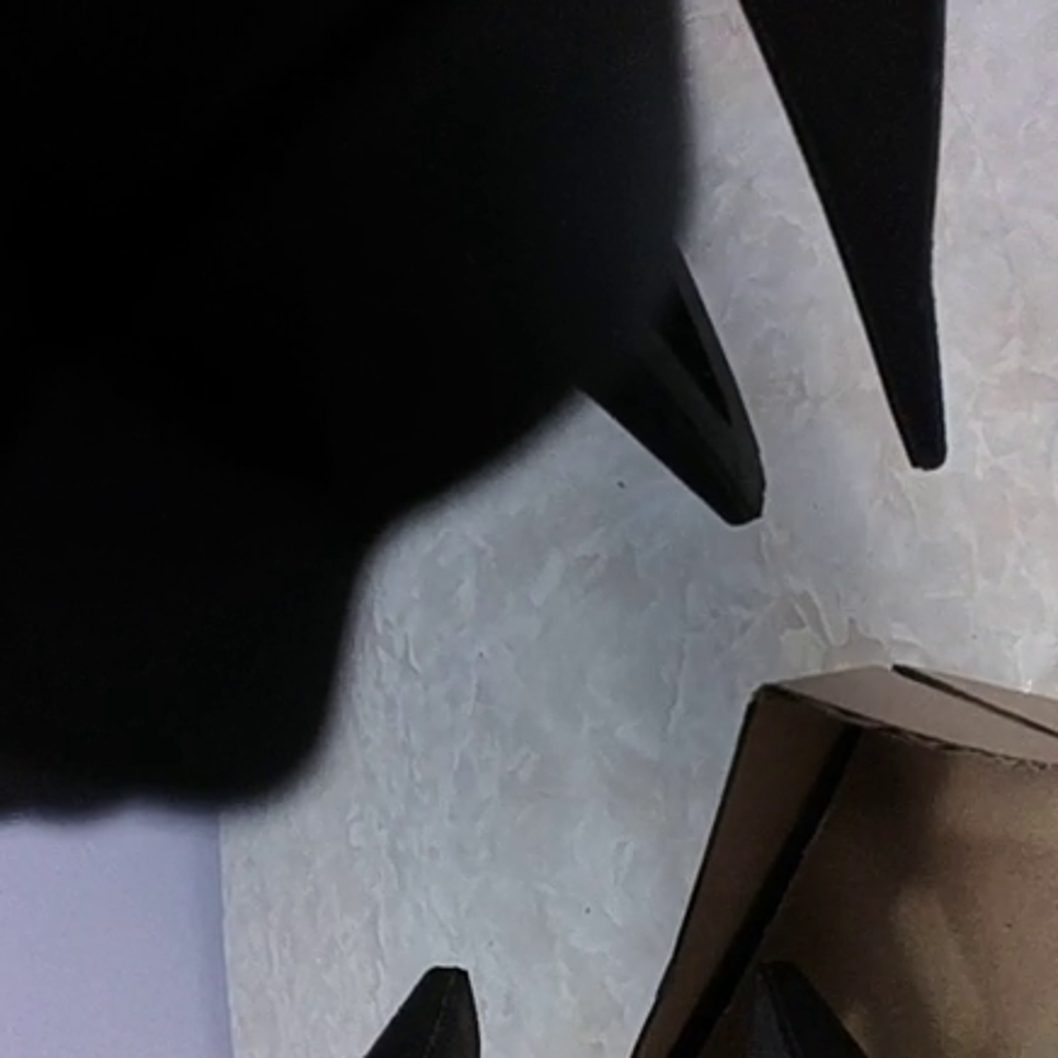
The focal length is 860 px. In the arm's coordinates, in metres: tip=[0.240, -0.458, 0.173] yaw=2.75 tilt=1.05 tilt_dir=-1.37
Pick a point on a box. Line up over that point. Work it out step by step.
Box: pixel (964, 855)
Going straight down, the gripper lands at: (850, 945)
Error right in the image ≈ 0.023 m
Error up in the image ≈ 0.014 m
Image right, in the arm's axes = (cos(yaw), sin(yaw)) = (cos(2.75), sin(2.75)) = (-0.924, 0.382)
Image up, in the arm's axes = (-sin(yaw), cos(yaw)) = (-0.382, -0.924)
Move = error right · image right + error up · image up = 0.023 · (-0.924, 0.382) + 0.014 · (-0.382, -0.924) = (-0.027, -0.004) m
New position = tip + move = (0.240, -0.458) + (-0.027, -0.004) = (0.213, -0.462) m
Length of the move = √((-0.027)² + (-0.004)²) = 0.027 m
Lined up before the move (within 0.02 m)? 0.027 ≥ 0.02, so no
